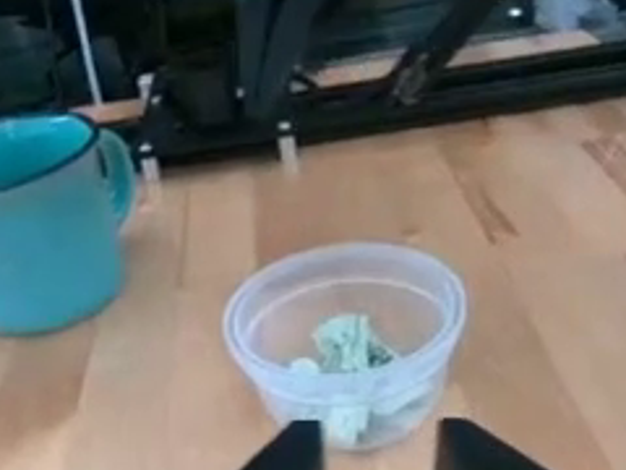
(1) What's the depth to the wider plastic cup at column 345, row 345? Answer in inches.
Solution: Close to 15.5 inches.
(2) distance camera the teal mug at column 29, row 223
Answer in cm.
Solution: Around 44.5 centimeters.
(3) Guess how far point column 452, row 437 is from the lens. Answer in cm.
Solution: It's 10.0 centimeters away.
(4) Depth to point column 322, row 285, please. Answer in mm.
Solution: Depth: 415 millimeters.
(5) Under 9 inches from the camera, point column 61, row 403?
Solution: No
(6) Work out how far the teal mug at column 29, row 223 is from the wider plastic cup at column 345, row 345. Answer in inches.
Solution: 7.2 inches or so.
